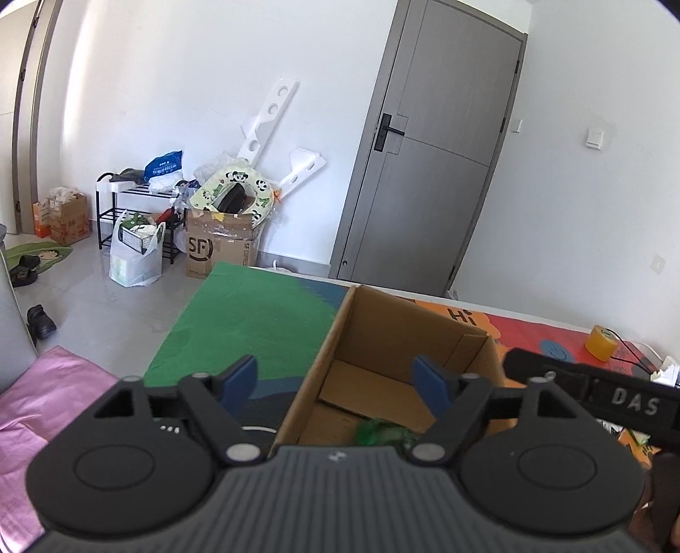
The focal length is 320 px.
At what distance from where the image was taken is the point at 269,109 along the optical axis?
154.1cm

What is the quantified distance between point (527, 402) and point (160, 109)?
2151 mm

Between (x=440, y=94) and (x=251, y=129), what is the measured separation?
1112 millimetres

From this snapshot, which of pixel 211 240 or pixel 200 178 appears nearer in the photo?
pixel 200 178

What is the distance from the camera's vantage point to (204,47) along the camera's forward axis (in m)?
1.35

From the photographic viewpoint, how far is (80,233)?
5.597 ft

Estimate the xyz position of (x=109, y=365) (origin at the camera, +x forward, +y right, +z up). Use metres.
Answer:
(1.034, -0.944, -0.333)

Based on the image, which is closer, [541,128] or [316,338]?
[316,338]

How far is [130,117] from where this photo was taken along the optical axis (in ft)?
4.94

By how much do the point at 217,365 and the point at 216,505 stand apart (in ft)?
0.96

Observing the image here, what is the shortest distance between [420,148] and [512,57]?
0.96 m

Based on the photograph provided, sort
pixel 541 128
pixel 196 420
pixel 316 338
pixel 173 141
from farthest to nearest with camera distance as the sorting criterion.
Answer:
pixel 173 141 → pixel 541 128 → pixel 316 338 → pixel 196 420

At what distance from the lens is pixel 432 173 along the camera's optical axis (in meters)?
1.79

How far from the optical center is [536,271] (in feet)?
4.21

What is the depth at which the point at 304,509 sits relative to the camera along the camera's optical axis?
4.4 centimetres

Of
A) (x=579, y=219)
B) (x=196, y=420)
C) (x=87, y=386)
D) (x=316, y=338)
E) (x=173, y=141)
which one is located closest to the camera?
(x=196, y=420)

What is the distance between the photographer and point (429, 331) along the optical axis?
1.014ft

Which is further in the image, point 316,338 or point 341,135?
point 341,135

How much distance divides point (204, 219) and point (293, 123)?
2.408 feet

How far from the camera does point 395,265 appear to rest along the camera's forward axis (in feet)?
6.82

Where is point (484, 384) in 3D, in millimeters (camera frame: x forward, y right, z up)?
(92, 48, -32)

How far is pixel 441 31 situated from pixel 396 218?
4.132 ft

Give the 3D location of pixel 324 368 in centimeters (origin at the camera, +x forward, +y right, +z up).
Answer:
(25.1, -1.0, -6.7)
